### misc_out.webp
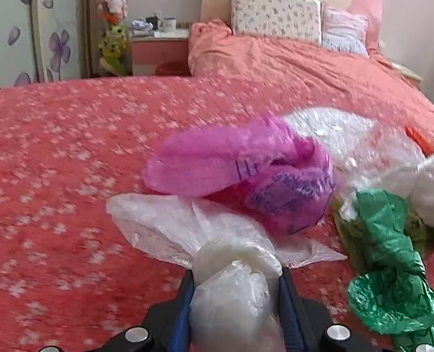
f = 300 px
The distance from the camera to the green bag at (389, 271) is 17.3cm.
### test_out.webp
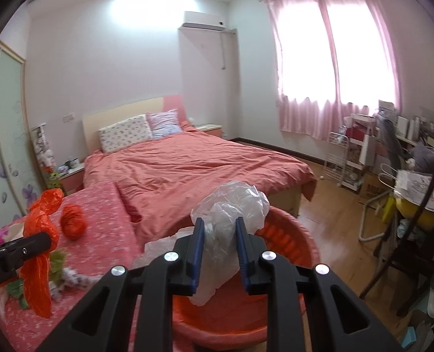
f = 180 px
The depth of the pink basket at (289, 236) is 29.8cm.
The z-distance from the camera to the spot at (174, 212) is 74.2cm.
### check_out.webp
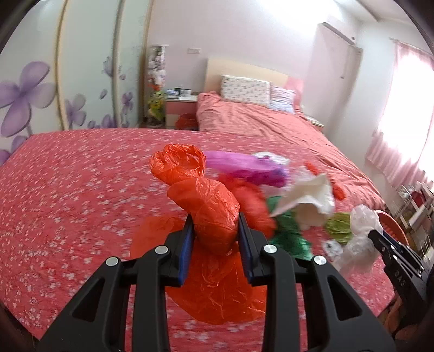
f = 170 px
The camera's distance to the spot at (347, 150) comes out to 236.9cm.
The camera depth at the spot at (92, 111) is 99.5cm.
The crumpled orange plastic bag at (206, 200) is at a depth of 10.4cm.
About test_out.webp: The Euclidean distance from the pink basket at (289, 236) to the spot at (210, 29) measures 333.9cm.
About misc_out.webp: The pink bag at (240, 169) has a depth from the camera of 20.3cm.
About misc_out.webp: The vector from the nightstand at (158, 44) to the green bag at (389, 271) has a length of 202.7cm.
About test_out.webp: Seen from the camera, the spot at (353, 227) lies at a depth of 108.0cm.
